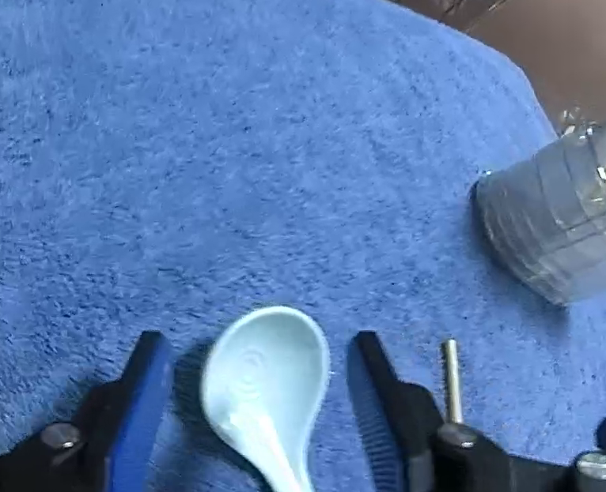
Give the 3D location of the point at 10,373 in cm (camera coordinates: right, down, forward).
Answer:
(-8.7, 4.0, 12.3)

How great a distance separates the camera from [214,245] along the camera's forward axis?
0.185m

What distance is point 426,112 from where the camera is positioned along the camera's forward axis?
0.329m

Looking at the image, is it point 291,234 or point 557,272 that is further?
point 557,272

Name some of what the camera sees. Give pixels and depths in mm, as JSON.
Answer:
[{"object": "blue towel", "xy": [190, 159], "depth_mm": 192}]

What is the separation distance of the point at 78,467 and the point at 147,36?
7.44 inches

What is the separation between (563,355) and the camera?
0.342 metres

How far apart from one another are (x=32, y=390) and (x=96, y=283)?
4.3cm

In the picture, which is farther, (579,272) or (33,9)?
(579,272)

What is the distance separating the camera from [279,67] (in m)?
0.246

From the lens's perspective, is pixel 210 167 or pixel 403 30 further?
pixel 403 30

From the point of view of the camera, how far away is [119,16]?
194 millimetres

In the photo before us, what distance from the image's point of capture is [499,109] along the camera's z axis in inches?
16.93

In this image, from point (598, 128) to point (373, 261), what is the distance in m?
0.167

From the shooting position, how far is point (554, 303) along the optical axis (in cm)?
34.9

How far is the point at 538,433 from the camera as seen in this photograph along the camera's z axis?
0.926 feet

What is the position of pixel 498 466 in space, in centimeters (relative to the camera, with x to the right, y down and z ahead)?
(3.4, 3.8, 7.2)

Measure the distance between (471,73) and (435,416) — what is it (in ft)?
1.327
